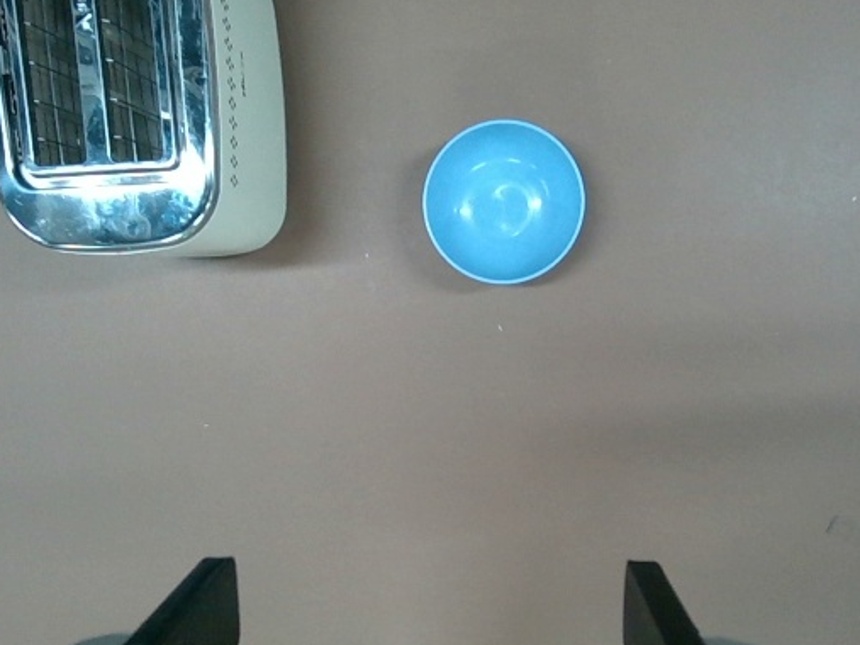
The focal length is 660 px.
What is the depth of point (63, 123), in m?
0.458
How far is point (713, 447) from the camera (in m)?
0.630
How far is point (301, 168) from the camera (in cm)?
60.8
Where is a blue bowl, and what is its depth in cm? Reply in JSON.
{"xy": [502, 201], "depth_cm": 58.5}
